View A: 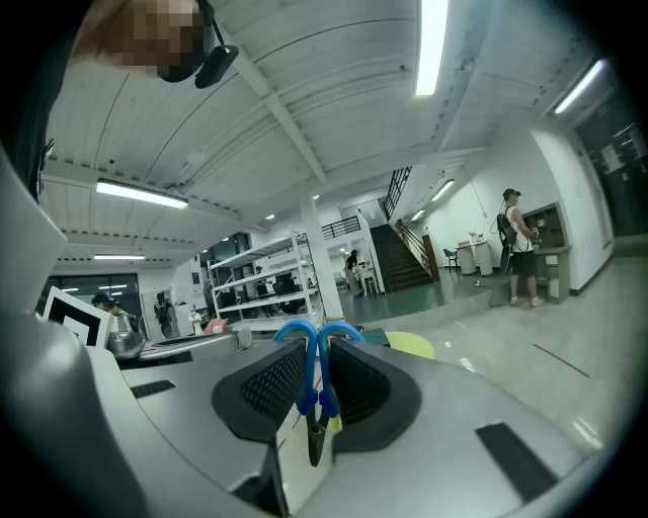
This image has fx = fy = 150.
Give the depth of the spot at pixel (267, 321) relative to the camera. 2.55 metres.
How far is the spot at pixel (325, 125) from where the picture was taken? 1.43 metres.
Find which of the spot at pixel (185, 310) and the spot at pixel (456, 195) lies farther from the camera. The spot at pixel (185, 310).
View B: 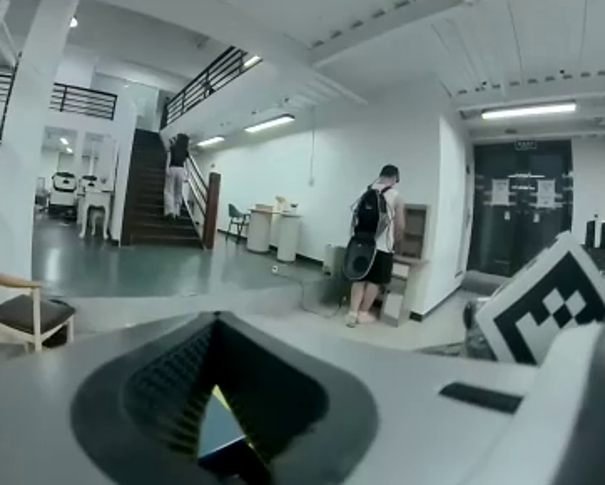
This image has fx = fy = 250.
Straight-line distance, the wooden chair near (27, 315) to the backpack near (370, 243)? 2.71 metres.
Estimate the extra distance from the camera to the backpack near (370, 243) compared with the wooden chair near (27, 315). 1.84 metres.
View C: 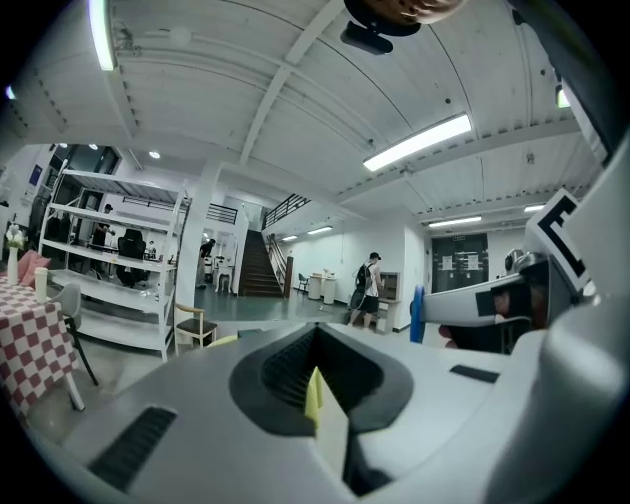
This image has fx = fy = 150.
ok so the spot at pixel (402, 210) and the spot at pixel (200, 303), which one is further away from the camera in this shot The spot at pixel (402, 210).
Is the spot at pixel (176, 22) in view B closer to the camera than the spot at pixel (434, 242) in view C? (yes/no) Yes.
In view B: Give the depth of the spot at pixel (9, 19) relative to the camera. 1.33 metres.
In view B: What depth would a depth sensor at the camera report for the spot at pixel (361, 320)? 2.77 metres.
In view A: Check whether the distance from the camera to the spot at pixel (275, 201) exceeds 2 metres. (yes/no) Yes.
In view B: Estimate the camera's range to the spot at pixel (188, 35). 4.37 metres.
